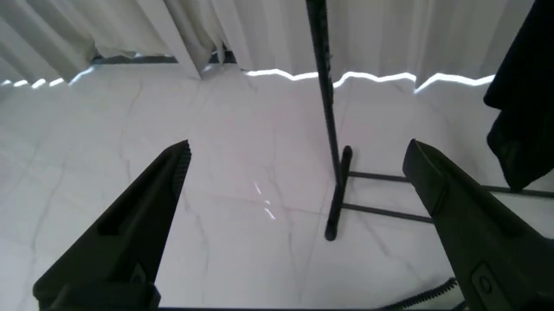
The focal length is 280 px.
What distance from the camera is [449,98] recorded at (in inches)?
49.84

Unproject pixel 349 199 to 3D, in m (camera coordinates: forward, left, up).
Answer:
(1.089, -0.288, -0.163)

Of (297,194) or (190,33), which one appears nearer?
(297,194)

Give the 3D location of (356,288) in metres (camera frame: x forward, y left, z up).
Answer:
(0.905, -0.263, -0.421)

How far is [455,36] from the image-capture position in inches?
47.38

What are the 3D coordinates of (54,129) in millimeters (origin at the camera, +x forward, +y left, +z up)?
(1757, 1394, 183)

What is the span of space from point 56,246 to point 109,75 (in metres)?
1.274

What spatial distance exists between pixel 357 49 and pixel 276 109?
50.5 centimetres

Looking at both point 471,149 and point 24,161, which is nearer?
point 471,149

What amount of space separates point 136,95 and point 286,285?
1.486 m

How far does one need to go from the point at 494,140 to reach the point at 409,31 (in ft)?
2.522

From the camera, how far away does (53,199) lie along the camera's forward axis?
139.0cm

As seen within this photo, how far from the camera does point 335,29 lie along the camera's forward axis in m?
1.313

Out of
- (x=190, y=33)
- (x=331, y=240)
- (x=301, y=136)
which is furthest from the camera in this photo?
(x=190, y=33)

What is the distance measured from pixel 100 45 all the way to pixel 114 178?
1.118 metres

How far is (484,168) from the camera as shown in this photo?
104.0 cm

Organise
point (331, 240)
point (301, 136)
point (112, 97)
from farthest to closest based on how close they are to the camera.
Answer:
point (112, 97) > point (301, 136) > point (331, 240)

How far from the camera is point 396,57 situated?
1.368 meters

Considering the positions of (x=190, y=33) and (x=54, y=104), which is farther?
(x=54, y=104)

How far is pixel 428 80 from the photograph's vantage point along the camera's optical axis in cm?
135.5

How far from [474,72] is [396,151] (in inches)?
22.83

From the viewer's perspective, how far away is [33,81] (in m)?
2.186

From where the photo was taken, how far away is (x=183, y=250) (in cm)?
108.8
